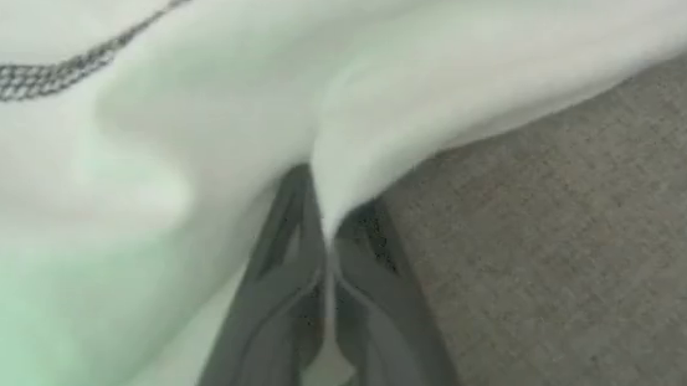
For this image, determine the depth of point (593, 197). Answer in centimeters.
~10.1 cm

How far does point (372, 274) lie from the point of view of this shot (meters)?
~0.076 m

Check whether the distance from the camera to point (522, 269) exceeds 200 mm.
No

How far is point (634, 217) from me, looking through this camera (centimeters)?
~10.0 cm

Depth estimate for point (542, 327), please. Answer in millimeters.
~97 mm

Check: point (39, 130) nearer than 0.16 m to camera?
Yes

